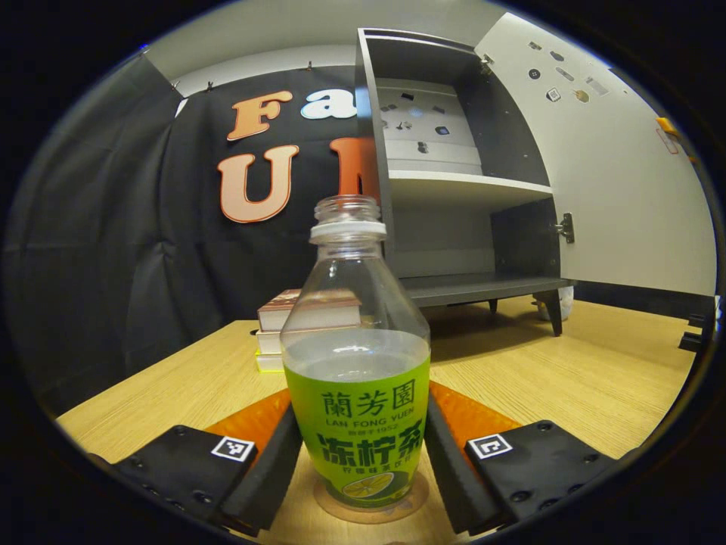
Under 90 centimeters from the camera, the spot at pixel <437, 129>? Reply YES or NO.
YES

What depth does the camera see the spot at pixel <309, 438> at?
It's 8.9 centimeters away.

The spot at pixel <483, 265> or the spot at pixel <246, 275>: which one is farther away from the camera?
I'd go with the spot at pixel <246, 275>.

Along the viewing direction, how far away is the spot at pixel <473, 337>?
45.9 centimeters or so.

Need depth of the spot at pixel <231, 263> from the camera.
Estimated at 73.5 centimeters.

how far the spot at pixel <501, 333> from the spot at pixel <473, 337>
My estimate is 7.1 centimeters.

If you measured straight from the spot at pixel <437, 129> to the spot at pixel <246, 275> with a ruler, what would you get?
Around 81.3 centimeters.

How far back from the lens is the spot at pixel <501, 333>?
About 45.7 centimeters from the camera.

